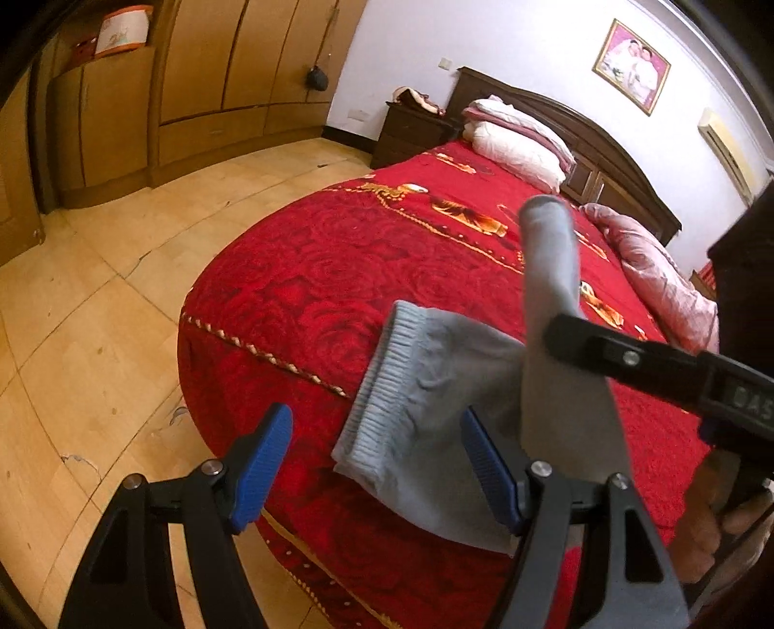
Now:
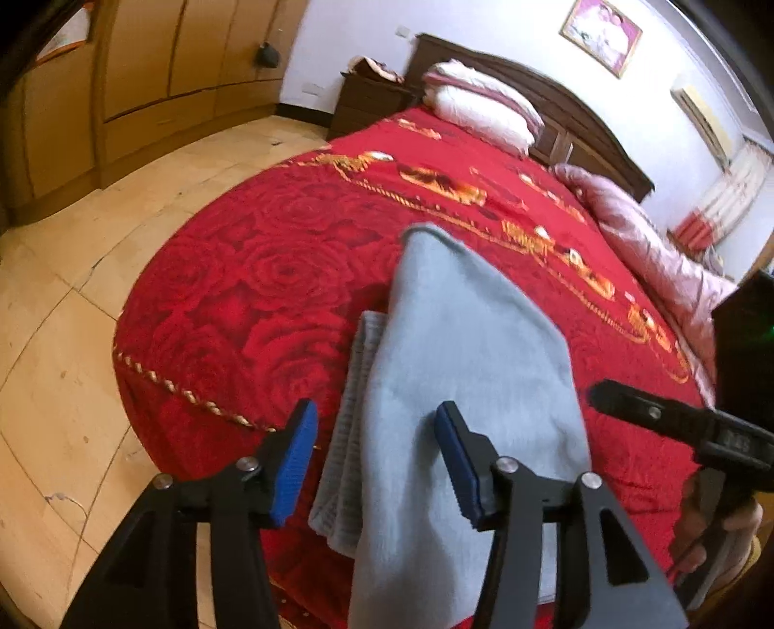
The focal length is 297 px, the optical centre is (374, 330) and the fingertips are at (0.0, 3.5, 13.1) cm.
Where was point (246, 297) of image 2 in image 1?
[303, 285]
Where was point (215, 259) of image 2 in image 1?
[279, 256]
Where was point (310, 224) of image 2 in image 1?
[354, 240]
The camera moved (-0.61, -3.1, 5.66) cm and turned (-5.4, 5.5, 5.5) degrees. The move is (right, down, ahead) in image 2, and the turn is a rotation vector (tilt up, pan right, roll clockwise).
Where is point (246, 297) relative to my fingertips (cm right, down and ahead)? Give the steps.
Same point in image 1: (303, 285)
Lens distortion: small
With the camera's turn undone = (303, 285) rotated by (5.4, -5.5, -5.5) degrees = (265, 263)
Parallax in y = 263 - 297 = -34 px
Pixels from centre = 263 - 330 = -67 px
Depth = (focal length * move down - pixels from centre * move ahead) / parallax = (297 * (-3.1) - (-67) * 5.66) / (-34) = (-920.7 - (-379.22)) / (-34) = -541.48 / (-34) = 15.9 cm
Right of the camera ~ -7.4 cm
Down from the camera ~ -1.9 cm
Offset = (right, down, depth) - fingertips = (-7.4, -1.9, 15.9) - (0.0, 3.5, 13.1) = (-7.4, -5.4, 2.8) cm
Between the fingers? no
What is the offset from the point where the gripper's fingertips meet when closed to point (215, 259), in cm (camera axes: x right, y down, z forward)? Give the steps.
Same point in image 1: (279, 256)
Lens distortion: too large to triangulate
Depth by eye ~ 18.3 cm
Right of the camera ~ -11.2 cm
Down from the camera ~ -5.0 cm
Offset = (right, down, depth) - fingertips = (-11.2, -5.0, 18.3) - (0.0, 3.5, 13.1) = (-11.2, -8.5, 5.2) cm
Between the fingers? no
